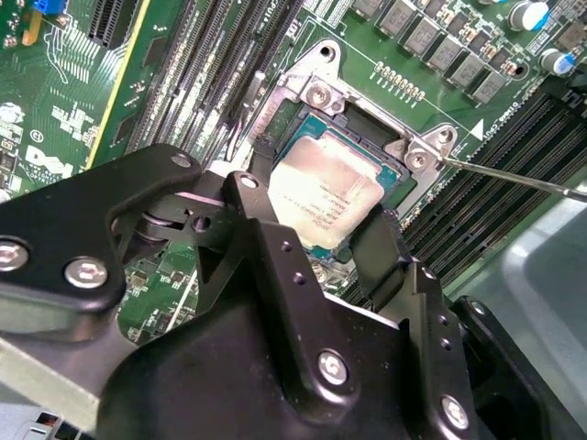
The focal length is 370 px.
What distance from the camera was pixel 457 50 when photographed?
12.0 centimetres

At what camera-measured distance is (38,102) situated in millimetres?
139

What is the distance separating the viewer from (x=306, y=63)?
128mm

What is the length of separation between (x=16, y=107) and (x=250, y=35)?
9.7cm

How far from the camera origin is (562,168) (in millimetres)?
144

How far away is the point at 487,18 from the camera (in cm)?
12.0

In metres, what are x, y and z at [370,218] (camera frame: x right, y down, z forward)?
(0.032, 0.000, 0.149)

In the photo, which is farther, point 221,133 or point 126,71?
point 221,133

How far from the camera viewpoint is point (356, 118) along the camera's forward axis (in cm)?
13.9

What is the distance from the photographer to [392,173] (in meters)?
0.144

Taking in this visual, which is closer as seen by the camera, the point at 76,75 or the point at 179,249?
the point at 76,75

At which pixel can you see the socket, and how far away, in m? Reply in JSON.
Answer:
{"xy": [315, 92], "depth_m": 0.129}

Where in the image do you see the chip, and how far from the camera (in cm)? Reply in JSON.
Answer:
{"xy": [323, 183], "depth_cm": 14.0}

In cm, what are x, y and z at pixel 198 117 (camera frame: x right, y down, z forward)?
(-3.6, -3.8, 13.8)

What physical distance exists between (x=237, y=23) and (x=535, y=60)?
0.105 m

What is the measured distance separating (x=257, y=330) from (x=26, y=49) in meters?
0.134

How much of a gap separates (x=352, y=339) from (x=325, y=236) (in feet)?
0.241

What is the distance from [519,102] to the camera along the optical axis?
0.135 metres

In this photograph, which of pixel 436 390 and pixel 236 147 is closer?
pixel 436 390
